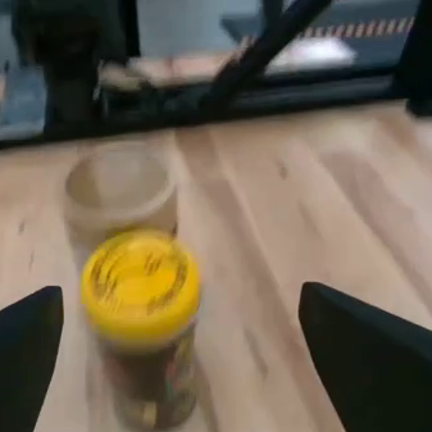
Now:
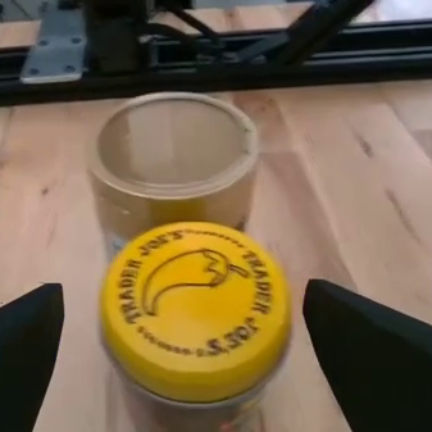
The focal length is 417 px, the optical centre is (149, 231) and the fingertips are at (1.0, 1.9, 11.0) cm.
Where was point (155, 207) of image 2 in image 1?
[108, 226]
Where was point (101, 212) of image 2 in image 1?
[71, 235]
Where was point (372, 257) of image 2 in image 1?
[287, 256]
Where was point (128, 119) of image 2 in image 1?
[85, 168]
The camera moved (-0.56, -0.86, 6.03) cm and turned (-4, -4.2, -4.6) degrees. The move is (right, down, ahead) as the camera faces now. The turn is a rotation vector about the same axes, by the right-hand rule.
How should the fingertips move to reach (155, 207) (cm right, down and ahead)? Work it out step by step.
Match in image 1: (108, 226)
Lens distortion: small
Corrected for the turn = (108, 226) rotated by (4, 4.2, 4.6) degrees = (140, 195)
Disparity in x = 140 - 155 = -15 px
Pixels from centre = 140 - 149 = -9 px
Depth = (focal length × move right - pixels from centre × move ahead) / disparity = (417 × (-0.56) - (-9) × 6.03) / (-15) = (-233.52 - (-54.27)) / (-15) = -179.25 / (-15) = 11.9 cm
Right of the camera = (x - centre x) × depth / focal length = (155 - 149) × 11.9 / 417 = 0.2 cm
Down from the camera = (y - centre y) × depth / focal length = (207 - 231) × 11.9 / 417 = -0.7 cm
Offset = (right, down, depth) - fingertips = (0.2, -0.7, 11.9) - (1.0, 1.9, 11.0) = (-0.8, -2.6, 0.9) cm
Is that point where the fingertips would close? no
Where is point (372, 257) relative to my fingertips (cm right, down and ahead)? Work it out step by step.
Match in image 1: (287, 256)
Lens distortion: small
Corrected for the turn = (287, 256) rotated by (4, 4.2, 4.6) degrees = (320, 240)
Disparity in x = 320 - 372 = -52 px
Pixels from centre = 320 - 149 = 171 px
Depth = (focal length × move right - pixels from centre × move ahead) / disparity = (417 × (-0.56) - 171 × 6.03) / (-52) = (-233.52 - 1031.13) / (-52) = -1264.65 / (-52) = 24.3 cm
Right of the camera ≈ 13.2 cm
Down from the camera ≈ 1.5 cm
Offset = (right, down, depth) - fingertips = (13.2, 1.5, 24.3) - (1.0, 1.9, 11.0) = (12.2, -0.4, 13.3) cm
Is that point where the fingertips would close? no
